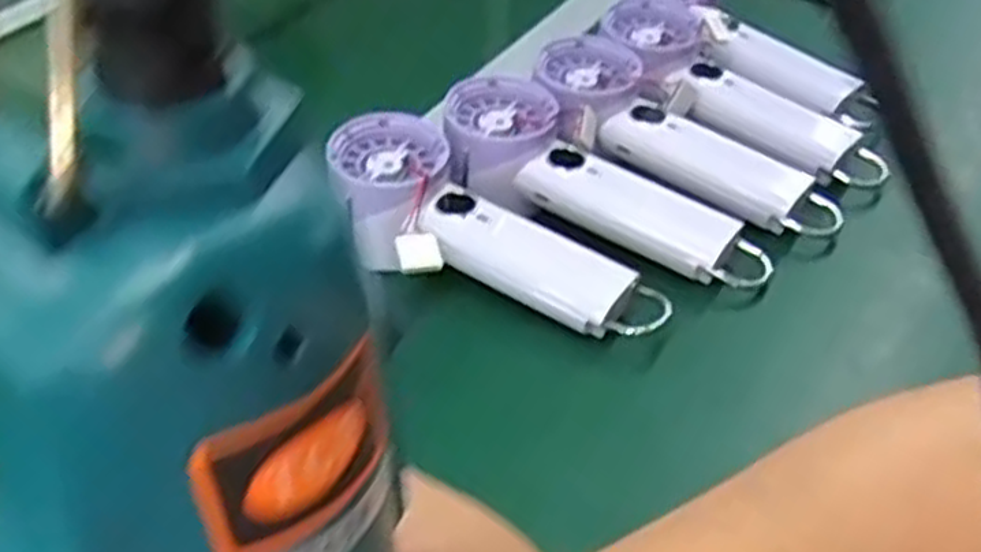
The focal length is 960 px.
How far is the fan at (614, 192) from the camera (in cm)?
51.7
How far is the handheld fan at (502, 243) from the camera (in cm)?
48.9
